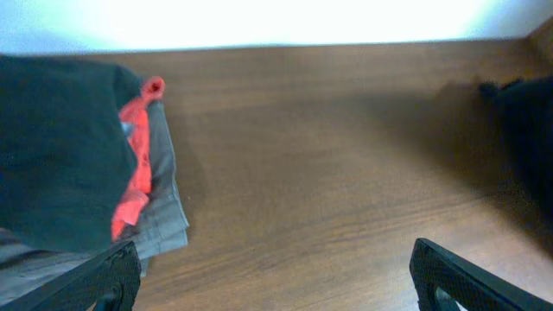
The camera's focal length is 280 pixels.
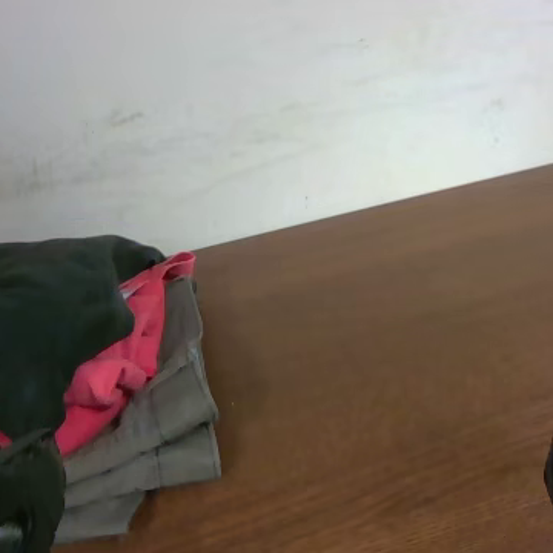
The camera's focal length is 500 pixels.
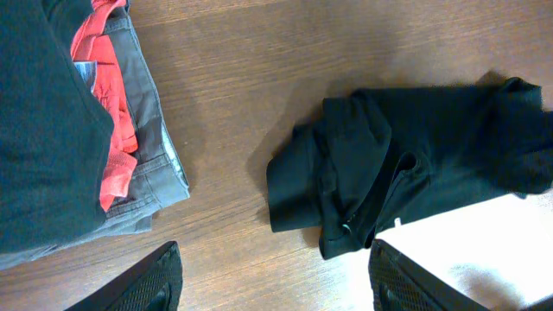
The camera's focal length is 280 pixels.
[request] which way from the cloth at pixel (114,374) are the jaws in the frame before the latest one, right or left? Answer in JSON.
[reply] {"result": "right"}
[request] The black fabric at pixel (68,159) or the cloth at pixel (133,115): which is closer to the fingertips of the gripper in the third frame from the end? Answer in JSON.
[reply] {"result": "black fabric"}
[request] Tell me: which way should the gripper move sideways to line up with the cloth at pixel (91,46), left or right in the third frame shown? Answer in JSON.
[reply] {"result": "left"}
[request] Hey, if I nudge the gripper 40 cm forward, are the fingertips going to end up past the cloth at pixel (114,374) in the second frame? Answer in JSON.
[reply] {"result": true}
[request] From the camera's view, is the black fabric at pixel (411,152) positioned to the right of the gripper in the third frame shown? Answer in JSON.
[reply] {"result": true}
